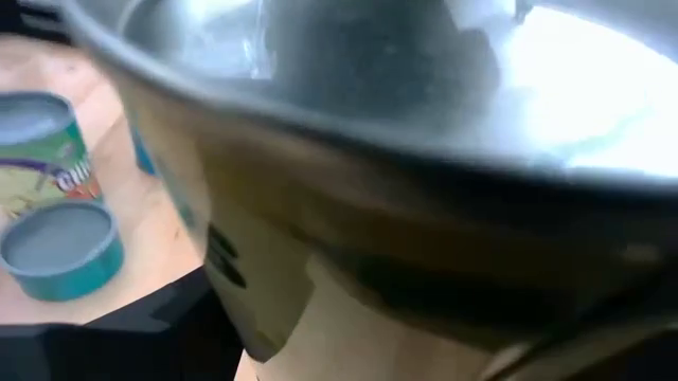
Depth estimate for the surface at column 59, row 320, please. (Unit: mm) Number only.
221

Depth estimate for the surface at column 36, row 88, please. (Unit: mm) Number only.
384

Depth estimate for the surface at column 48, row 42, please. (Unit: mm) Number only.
453

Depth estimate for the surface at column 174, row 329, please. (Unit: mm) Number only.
59

